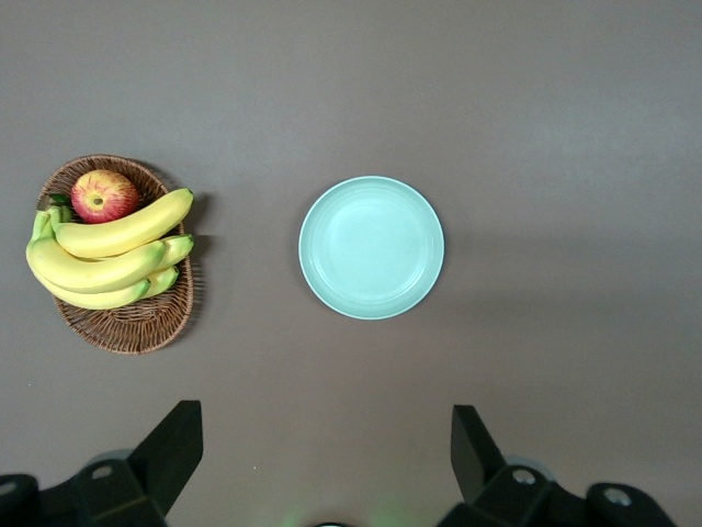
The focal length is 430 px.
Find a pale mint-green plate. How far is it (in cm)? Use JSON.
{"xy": [371, 236], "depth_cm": 60.1}
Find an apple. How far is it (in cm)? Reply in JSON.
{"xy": [103, 197], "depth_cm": 52.8}
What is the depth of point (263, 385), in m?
0.651
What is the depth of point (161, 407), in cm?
66.2
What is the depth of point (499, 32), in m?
0.551
